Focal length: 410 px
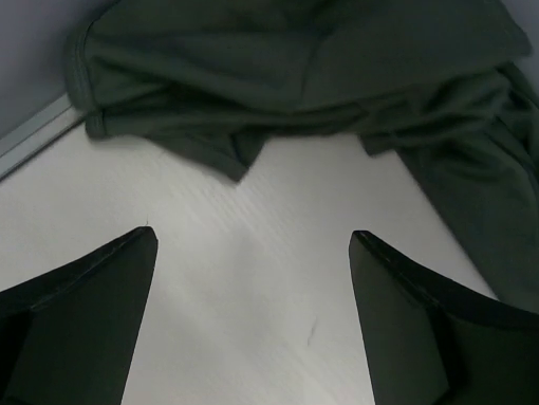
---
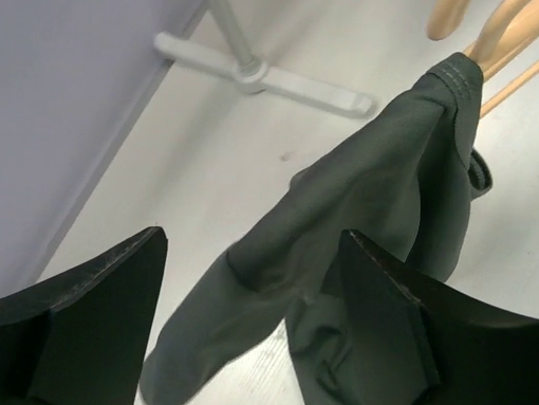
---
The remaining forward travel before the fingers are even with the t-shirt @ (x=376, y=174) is 22 mm.
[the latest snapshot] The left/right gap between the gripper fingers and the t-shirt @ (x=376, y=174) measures 47 mm to the right.
